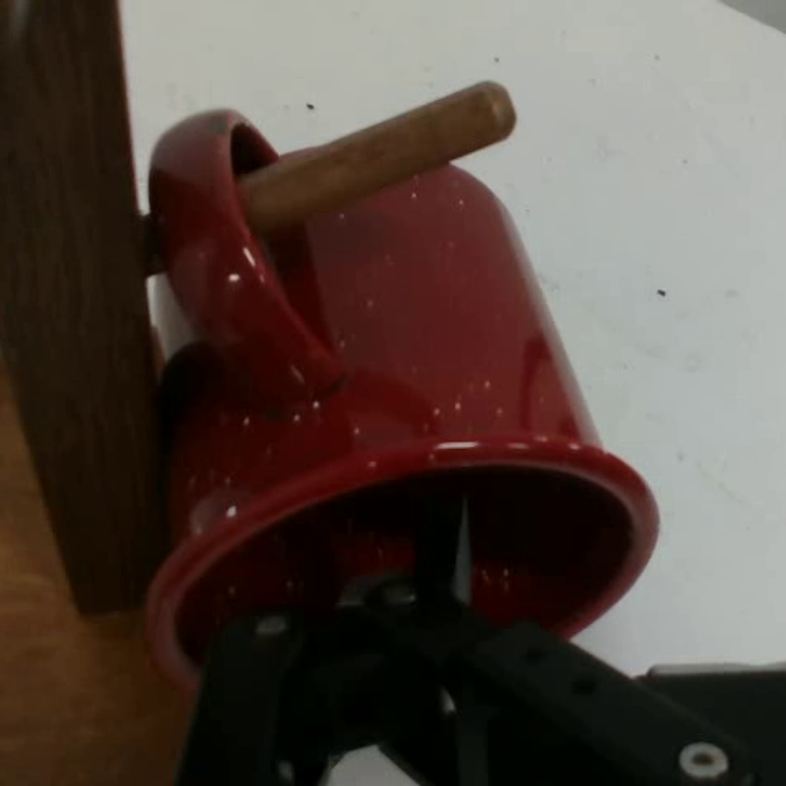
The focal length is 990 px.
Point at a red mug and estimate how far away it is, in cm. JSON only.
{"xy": [377, 372], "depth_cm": 16.6}
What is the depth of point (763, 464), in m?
0.341
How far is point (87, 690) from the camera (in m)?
0.235
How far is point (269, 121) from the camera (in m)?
0.370
